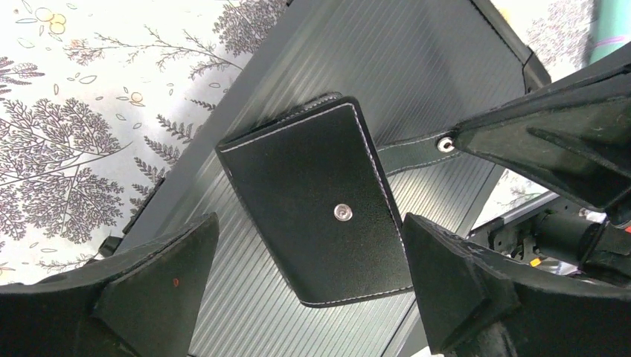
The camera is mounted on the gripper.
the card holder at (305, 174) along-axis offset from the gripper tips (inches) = 1
